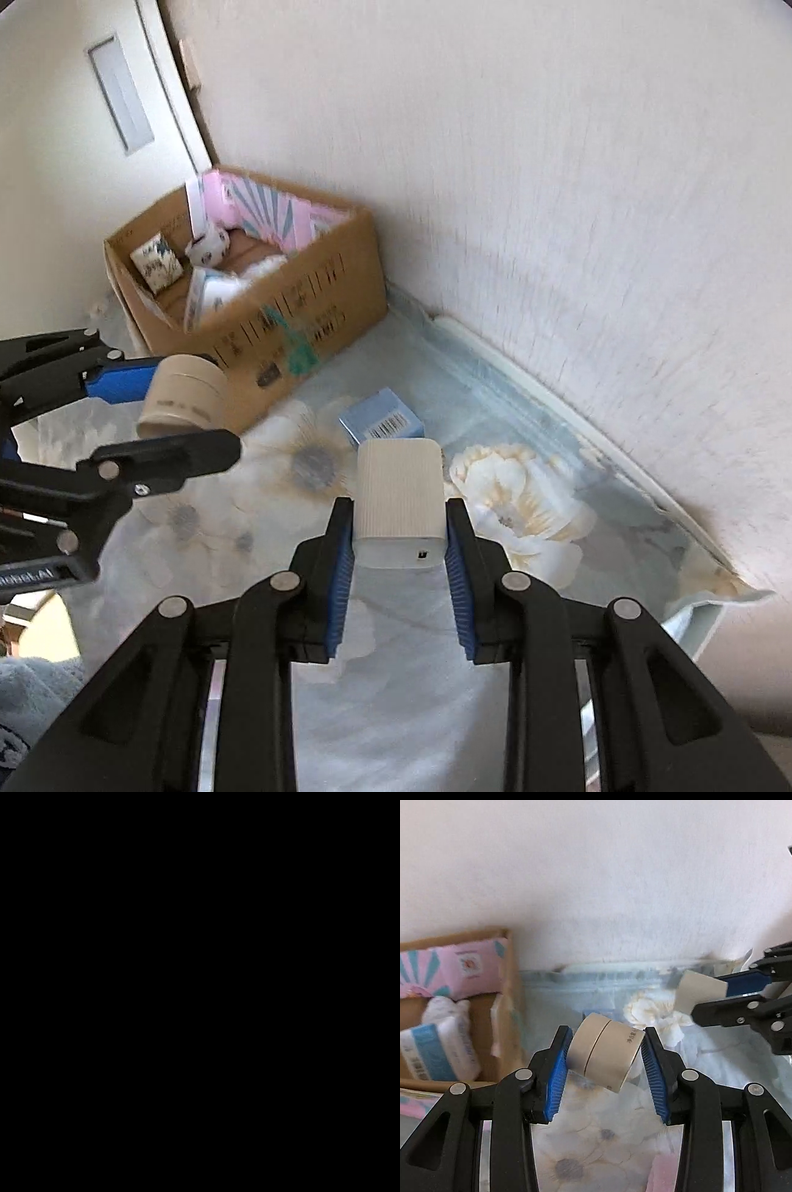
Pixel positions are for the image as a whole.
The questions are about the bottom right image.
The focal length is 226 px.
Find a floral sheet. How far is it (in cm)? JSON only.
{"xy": [600, 1151], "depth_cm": 14.7}
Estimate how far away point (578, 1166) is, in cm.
13.5
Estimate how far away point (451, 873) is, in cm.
14.9
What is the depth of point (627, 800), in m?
0.133
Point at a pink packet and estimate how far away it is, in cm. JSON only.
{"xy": [424, 972], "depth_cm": 18.7}
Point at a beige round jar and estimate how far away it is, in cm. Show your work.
Position in the image: (605, 1050)
Opposite edges: (572, 1038), (632, 1063)
Apparent size = √((632 - 572)² + (1063 - 1038)²) = 65 px
Physical size ≈ 3.0 cm
Distance = focal length × physical size / apparent size = 226 × 3.0 / 65 = 10.4 cm
